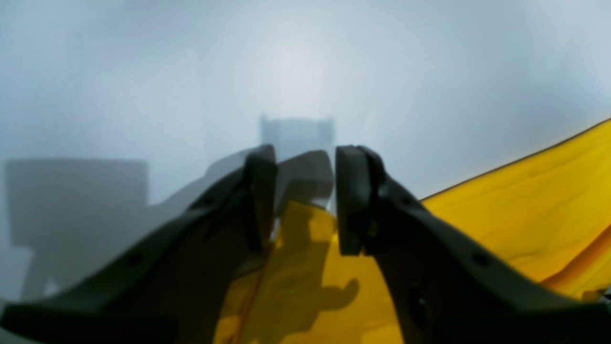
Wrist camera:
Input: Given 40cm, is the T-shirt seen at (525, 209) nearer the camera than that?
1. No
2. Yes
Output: 2
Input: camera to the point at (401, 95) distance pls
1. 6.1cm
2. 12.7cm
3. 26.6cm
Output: 2
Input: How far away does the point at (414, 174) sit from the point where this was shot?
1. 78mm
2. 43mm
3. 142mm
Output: 3
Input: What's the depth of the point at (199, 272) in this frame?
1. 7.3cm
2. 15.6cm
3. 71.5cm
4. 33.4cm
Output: 1
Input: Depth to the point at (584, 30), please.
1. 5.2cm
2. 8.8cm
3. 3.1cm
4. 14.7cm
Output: 4
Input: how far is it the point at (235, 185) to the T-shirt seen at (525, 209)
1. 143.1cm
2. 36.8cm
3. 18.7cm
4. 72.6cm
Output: 3
